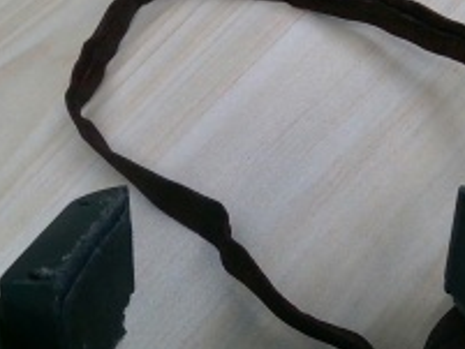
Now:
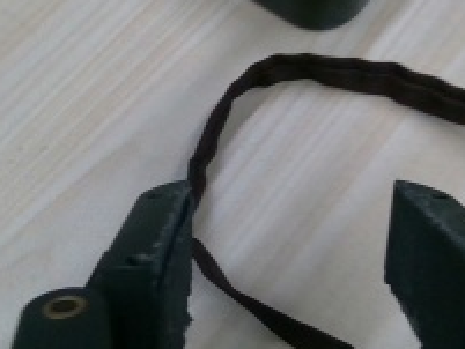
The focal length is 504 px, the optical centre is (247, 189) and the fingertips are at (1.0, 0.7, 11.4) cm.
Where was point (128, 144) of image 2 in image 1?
[39, 45]
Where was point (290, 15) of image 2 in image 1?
out of view
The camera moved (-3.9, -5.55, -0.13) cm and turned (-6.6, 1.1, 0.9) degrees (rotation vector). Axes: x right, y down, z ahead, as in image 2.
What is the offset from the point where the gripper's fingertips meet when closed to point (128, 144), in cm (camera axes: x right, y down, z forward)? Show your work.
Same point in image 1: (39, 45)
Lens distortion: small
Corrected for the turn = (39, 45) rotated by (6.6, -1.1, -0.9) degrees = (16, -18)
Disparity in y = -18 - 144 = -162 px
Pixels from centre = -18 - 189 = -207 px
Depth = (focal length * move down - pixels from centre * move ahead) / disparity = (504 * (-5.55) - (-207) * (-0.13)) / (-162) = (-2797.2 - 26.91) / (-162) = -2824.11 / (-162) = 17.4 cm
Right of the camera = (x - centre x) * depth / focal length = (128 - 247) * 17.4 / 504 = -4.1 cm
Down from the camera = (y - centre y) * depth / focal length = (144 - 189) * 17.4 / 504 = -1.6 cm
Offset = (right, down, depth) - fingertips = (-4.1, -1.6, 17.4) - (1.0, 0.7, 11.4) = (-5.1, -2.3, 6.0) cm
If I closed now, would that point be between the fingertips? no
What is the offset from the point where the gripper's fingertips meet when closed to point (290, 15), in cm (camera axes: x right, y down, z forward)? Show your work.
Same point in image 1: out of view, so can't triangulate
Depth by eye ≈ 17.8 cm
Right of the camera = (x - centre x) * depth / focal length = (290 - 247) * 17.8 / 504 = 1.5 cm
Down from the camera = (y - centre y) * depth / focal length = (15 - 189) * 17.8 / 504 = -6.1 cm
Offset = (right, down, depth) - fingertips = (1.5, -6.1, 17.8) - (1.0, 0.7, 11.4) = (0.5, -6.8, 6.4) cm
If I closed now, would that point be between the fingertips? no
